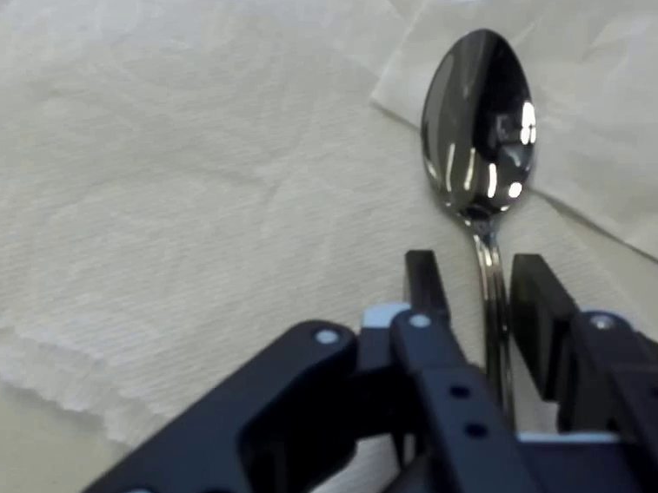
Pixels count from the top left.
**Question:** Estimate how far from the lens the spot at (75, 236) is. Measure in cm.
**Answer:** The camera is 16.9 centimeters from the spot at (75, 236).

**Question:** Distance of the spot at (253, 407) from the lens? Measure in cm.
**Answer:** About 10.1 centimeters from the camera.

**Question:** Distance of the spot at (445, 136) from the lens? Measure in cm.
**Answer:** 18.2 centimeters, roughly.

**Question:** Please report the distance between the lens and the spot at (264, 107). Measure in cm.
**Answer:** 18.7 centimeters or so.

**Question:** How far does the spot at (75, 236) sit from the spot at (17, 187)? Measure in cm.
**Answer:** ~2.0 centimeters

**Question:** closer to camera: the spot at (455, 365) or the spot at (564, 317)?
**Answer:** The spot at (455, 365) sits closer.

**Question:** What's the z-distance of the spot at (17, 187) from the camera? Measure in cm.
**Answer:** It's roughly 17.0 centimeters from the lens.

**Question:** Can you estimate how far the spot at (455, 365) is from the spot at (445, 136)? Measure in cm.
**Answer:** About 9.4 centimeters, straight-line.

